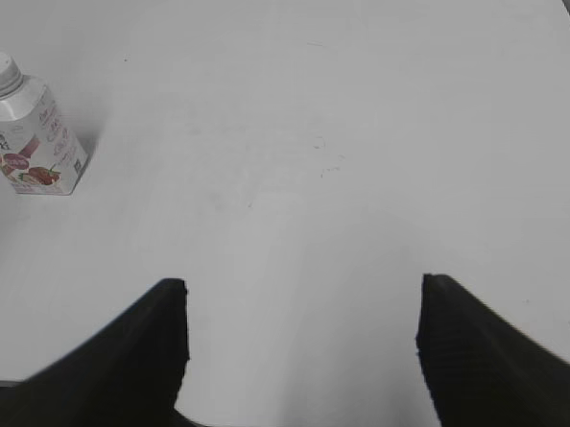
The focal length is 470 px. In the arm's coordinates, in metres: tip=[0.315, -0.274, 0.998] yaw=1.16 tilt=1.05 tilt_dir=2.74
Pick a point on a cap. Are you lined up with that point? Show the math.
Cap: at (9, 74)
Where the gripper would land, going straight down: below the image
Offset right in the image ≈ -0.223 m
Offset up in the image ≈ 0.254 m
Image right, in the arm's axes = (cos(yaw), sin(yaw)) = (cos(1.16), sin(1.16)) = (0.399, 0.917)
Image up, in the arm's axes = (-sin(yaw), cos(yaw)) = (-0.917, 0.399)
Move = offset right × image right + offset up × image up = -0.223 × (0.399, 0.917) + 0.254 × (-0.917, 0.399) = (-0.322, -0.103) m
Target = tip + move = (0.315, -0.274) + (-0.322, -0.103) = (-0.007, -0.377) m
Distance to move = √((-0.322)² + (-0.103)²) = 0.338 m
Lined up (within 0.02 m)? 0.338 ≥ 0.02, so no
